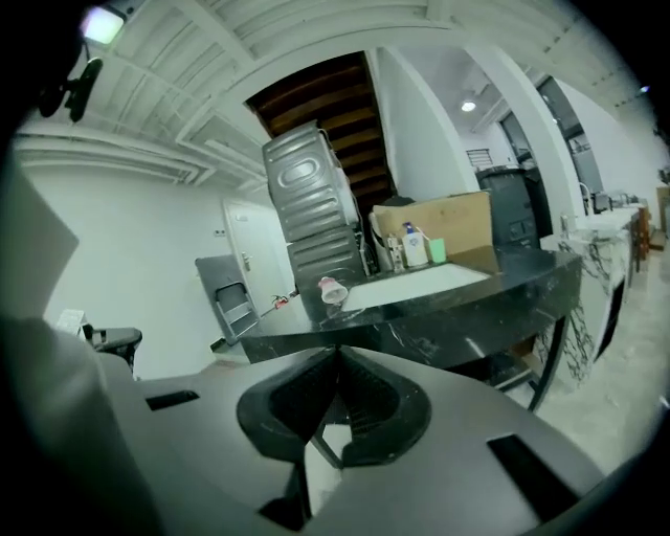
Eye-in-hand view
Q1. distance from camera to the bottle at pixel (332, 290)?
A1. From the viewpoint of this photo, the bottle at pixel (332, 290) is 47.4cm away.

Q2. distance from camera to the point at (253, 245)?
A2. From the viewpoint of this photo, the point at (253, 245) is 276.4cm away.

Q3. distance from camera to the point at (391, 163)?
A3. From the viewpoint of this photo, the point at (391, 163) is 203.2cm away.

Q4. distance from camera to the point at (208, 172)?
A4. From the viewpoint of this photo, the point at (208, 172) is 156.7cm away.

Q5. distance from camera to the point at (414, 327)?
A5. From the viewpoint of this photo, the point at (414, 327) is 27.5cm away.

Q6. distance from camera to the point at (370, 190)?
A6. From the viewpoint of this photo, the point at (370, 190) is 238.9cm away.

